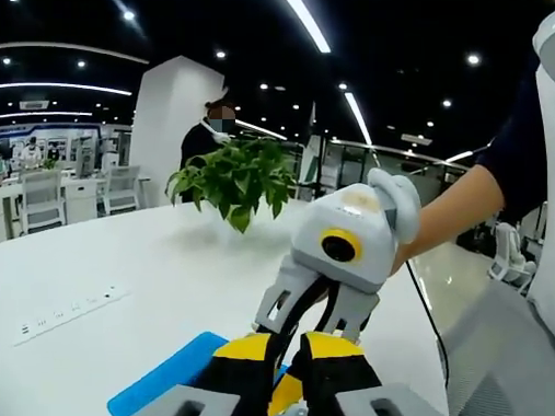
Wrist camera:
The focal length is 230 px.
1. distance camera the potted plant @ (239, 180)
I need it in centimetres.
58.9 centimetres.
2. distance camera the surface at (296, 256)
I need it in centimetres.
17.6 centimetres.
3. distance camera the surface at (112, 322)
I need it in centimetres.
26.8 centimetres.
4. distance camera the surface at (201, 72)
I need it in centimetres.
301.1 centimetres.
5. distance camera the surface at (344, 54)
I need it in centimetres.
275.5 centimetres.
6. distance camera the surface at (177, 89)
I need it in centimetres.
273.8 centimetres.
